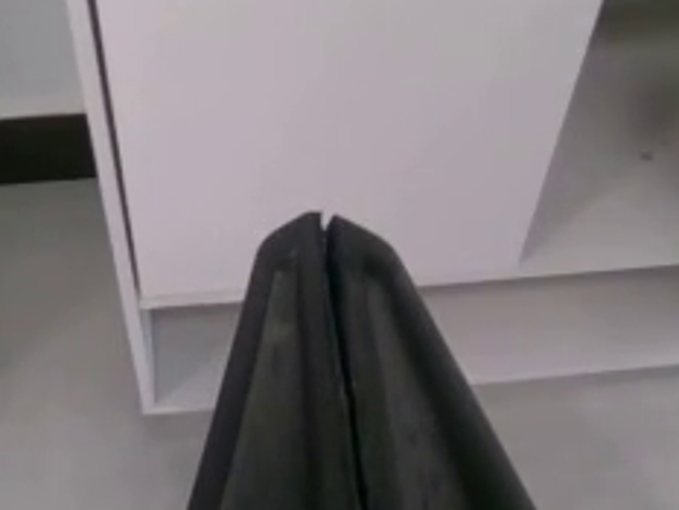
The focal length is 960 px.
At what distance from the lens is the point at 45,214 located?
2.111 feet

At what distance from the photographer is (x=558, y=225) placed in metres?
0.512

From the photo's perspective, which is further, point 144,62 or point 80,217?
point 80,217

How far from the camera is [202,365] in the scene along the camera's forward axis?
550 millimetres

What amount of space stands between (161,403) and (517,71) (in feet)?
0.894

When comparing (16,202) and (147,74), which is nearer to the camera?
(147,74)

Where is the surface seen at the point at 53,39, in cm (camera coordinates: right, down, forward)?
(-18.2, -13.7, 59.4)

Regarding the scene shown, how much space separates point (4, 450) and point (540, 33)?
362 mm

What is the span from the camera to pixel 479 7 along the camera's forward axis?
1.203ft

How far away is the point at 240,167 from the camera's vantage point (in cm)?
40.7

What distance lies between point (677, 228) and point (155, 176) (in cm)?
27.9

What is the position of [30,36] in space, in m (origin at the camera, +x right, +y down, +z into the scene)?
(-0.195, -0.138, 0.589)

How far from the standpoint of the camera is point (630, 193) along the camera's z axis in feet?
1.733

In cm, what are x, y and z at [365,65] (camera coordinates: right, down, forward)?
(0.9, -7.4, 37.8)

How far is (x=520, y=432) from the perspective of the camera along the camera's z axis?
0.560 meters

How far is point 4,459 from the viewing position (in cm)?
52.1

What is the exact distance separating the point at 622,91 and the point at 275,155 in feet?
0.861

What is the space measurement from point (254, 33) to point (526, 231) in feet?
0.590

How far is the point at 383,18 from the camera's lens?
363 millimetres

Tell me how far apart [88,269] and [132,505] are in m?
0.172
